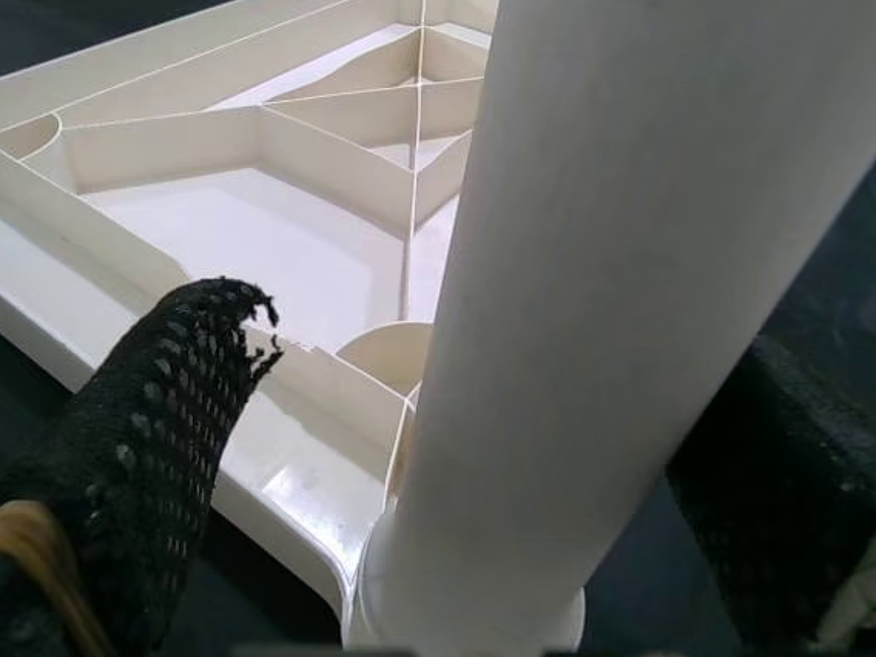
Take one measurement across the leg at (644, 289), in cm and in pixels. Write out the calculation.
Actual size ~ 3.3 cm
Edges: (451, 243), (766, 319)
Size in the image = sqrt((766 - 451)**2 + (319 - 243)**2) = 324 px
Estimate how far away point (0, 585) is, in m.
0.053
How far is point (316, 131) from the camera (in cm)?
28.1
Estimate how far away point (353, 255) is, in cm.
25.7
